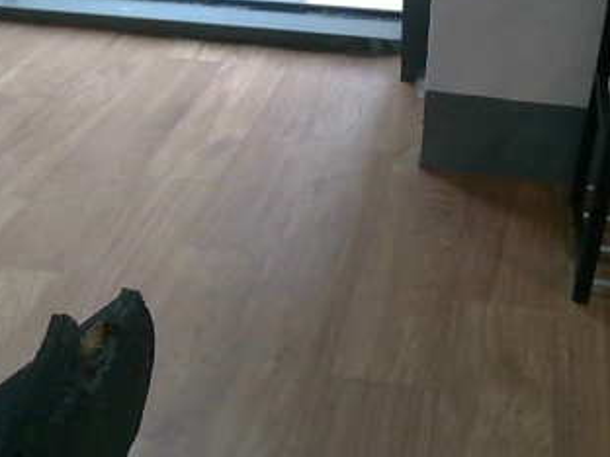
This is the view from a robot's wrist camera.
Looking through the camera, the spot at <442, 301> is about eighty-two centimetres away.
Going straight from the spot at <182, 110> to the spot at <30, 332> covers forty-seven centimetres.
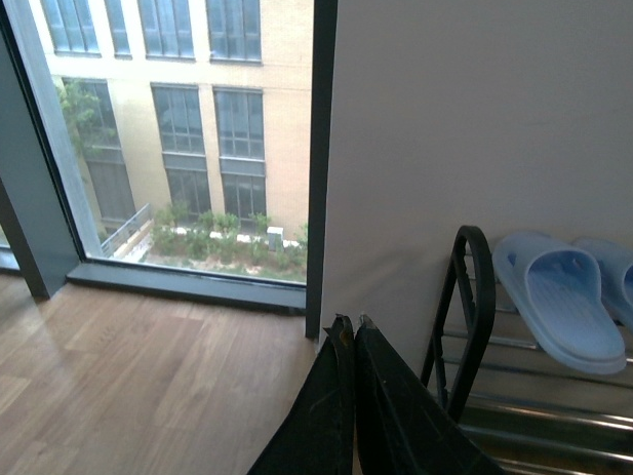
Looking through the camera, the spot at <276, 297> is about one hundred fifteen centimetres away.
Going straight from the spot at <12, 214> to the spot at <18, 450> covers fifty-six centimetres.
